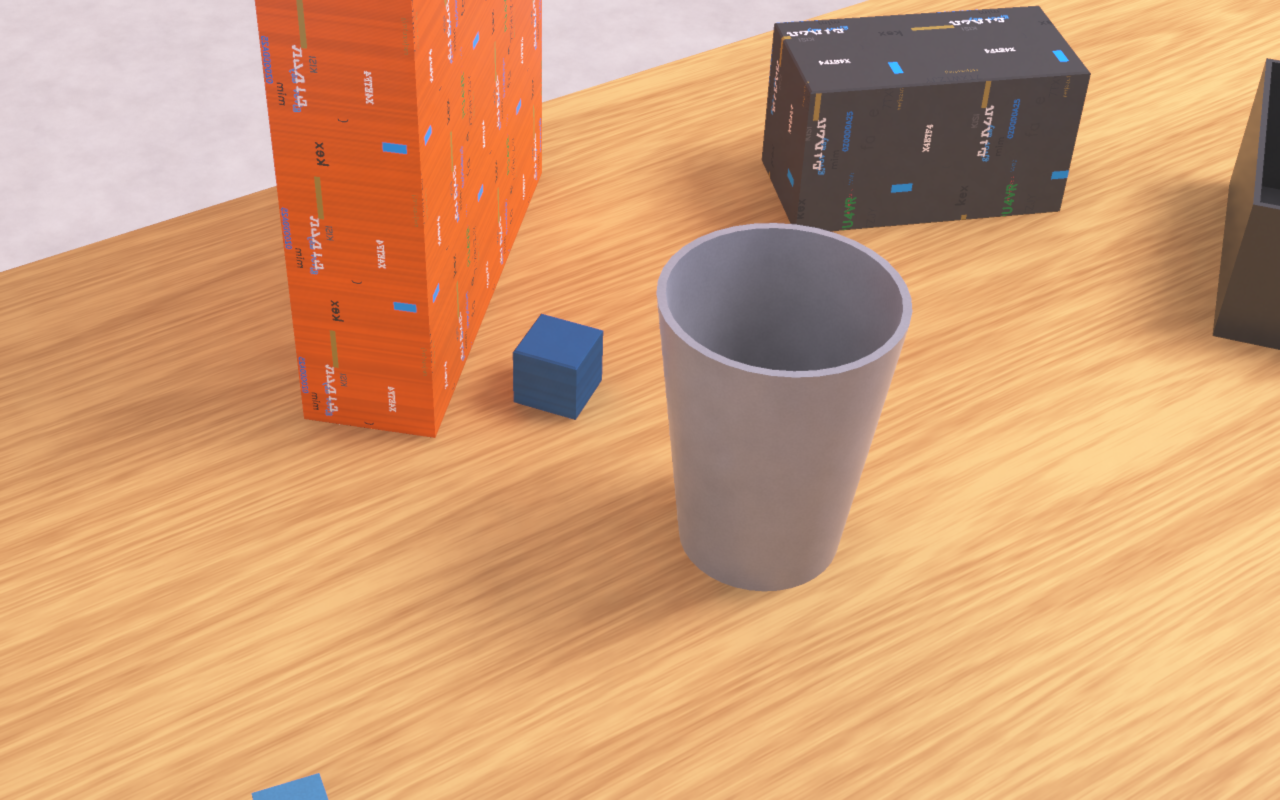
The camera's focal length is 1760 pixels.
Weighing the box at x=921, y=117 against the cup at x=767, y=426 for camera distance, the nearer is the cup.
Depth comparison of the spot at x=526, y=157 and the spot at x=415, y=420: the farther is the spot at x=526, y=157.
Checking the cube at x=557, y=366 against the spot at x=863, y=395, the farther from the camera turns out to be the cube at x=557, y=366.
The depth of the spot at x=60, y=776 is 21.8 inches.
